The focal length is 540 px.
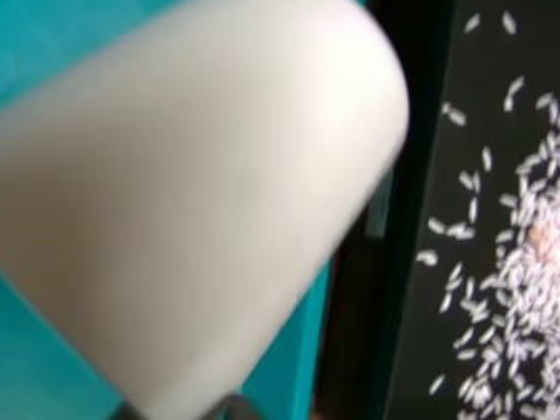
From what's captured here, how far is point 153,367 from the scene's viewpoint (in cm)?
11.6

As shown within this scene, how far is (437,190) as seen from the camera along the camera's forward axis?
0.19m

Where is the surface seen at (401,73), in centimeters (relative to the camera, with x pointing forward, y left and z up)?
(14.9, -3.1, 3.5)

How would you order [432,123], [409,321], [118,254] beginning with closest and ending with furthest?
1. [118,254]
2. [432,123]
3. [409,321]

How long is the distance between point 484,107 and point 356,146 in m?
0.07

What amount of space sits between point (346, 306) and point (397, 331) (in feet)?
0.07

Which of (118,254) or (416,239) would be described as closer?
(118,254)

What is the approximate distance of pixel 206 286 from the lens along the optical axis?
121 millimetres

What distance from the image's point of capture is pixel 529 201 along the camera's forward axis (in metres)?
0.20

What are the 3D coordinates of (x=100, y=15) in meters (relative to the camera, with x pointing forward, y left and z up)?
(0.137, 0.047, 0.051)

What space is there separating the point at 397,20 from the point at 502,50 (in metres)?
0.05

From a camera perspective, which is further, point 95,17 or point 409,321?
point 409,321

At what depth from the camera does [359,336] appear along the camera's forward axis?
15.5 centimetres

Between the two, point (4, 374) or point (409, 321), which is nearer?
point (4, 374)

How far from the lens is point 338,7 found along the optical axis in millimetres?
143

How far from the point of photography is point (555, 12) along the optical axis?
0.656 feet

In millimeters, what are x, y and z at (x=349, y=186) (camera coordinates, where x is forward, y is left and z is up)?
(142, -17, 6)

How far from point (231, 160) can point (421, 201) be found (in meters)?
0.05

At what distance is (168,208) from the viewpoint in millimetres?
121

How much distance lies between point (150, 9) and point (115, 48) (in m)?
0.02

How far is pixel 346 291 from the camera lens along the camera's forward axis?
0.530 feet

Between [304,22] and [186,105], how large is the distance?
0.04 m

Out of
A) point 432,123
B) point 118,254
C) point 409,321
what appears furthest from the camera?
point 409,321
